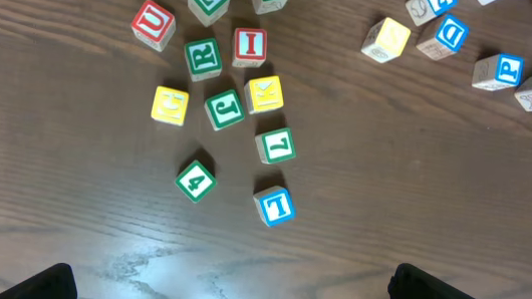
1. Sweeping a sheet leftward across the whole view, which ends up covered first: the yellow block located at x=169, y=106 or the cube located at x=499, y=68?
The cube
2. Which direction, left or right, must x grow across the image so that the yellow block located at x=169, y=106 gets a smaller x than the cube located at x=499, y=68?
Right
